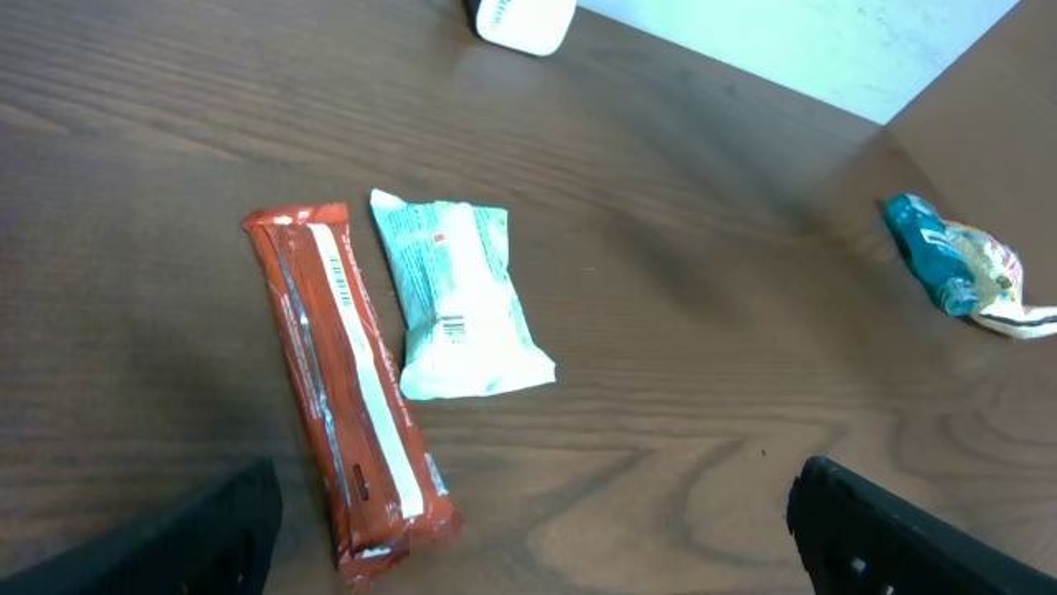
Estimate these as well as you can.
The true length of the teal pack seen at (x=933, y=255), not its pixel size, is 17 centimeters.
The camera is separated from the teal-and-white packet seen at (x=455, y=298) by 26 centimeters.
The bar seen at (x=344, y=389) lies at roughly 23 centimeters from the camera.
